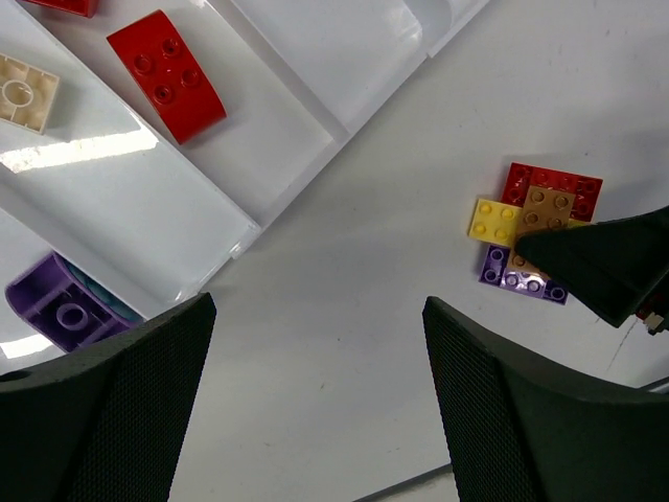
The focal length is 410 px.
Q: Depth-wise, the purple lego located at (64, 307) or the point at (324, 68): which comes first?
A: The purple lego located at (64, 307).
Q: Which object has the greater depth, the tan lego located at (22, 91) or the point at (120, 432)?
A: The tan lego located at (22, 91).
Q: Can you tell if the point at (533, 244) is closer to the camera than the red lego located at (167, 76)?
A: No.
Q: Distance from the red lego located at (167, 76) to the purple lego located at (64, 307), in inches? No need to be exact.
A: 5 inches.
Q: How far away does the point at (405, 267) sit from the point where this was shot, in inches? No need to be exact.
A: 12 inches.
